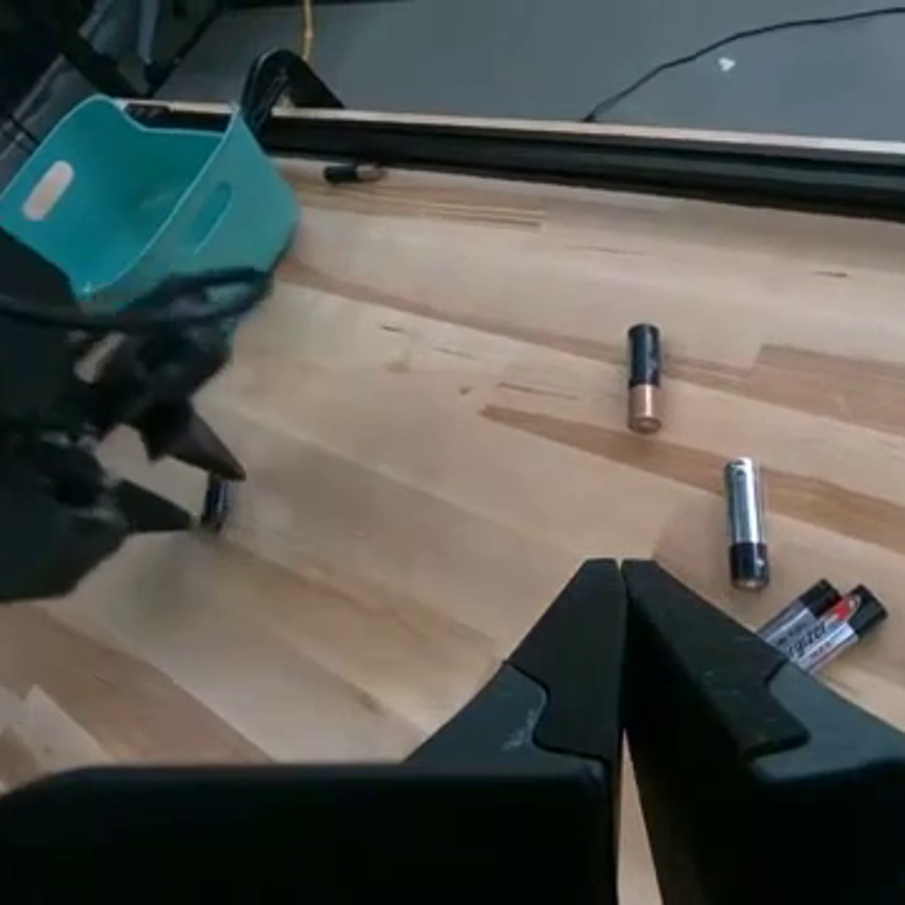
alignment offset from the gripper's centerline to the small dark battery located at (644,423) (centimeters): right by 3, down by 5
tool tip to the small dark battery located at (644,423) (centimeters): 24
